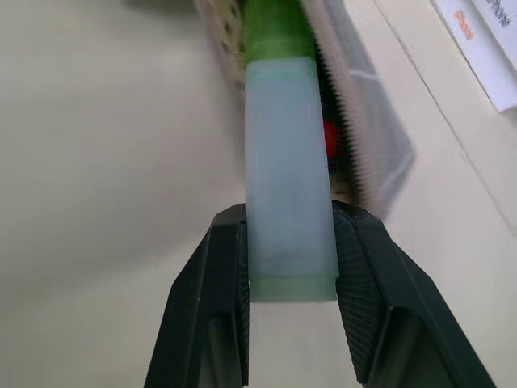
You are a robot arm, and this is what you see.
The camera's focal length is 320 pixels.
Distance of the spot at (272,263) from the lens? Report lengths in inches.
3.1 in.
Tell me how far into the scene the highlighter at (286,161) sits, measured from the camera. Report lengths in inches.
3.4 in.
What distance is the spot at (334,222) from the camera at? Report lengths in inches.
3.3 in.
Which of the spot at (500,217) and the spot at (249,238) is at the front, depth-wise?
The spot at (249,238).
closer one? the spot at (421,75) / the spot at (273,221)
The spot at (273,221).
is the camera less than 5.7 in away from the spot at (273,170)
Yes.
